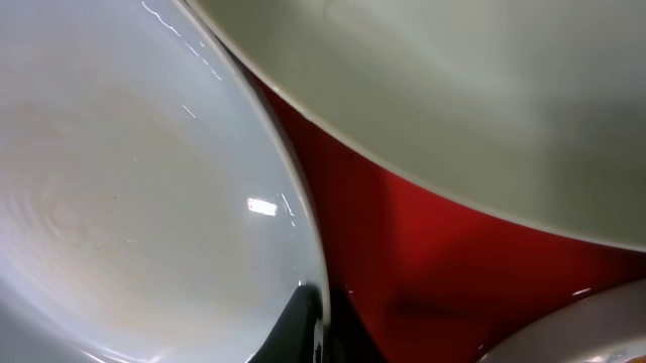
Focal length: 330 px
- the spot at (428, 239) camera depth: 8 cm
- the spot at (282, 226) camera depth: 9 cm
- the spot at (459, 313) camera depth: 9 cm
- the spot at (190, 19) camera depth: 7 cm
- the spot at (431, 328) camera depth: 9 cm
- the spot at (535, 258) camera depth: 7 cm
